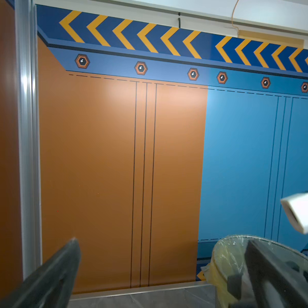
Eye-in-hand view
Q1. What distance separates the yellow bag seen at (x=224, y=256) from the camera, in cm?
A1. 49.4cm.

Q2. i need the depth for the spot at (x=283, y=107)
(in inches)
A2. 27.6in.

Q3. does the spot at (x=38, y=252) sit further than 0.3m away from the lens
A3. Yes.

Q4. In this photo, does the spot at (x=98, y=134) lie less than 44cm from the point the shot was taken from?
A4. No.

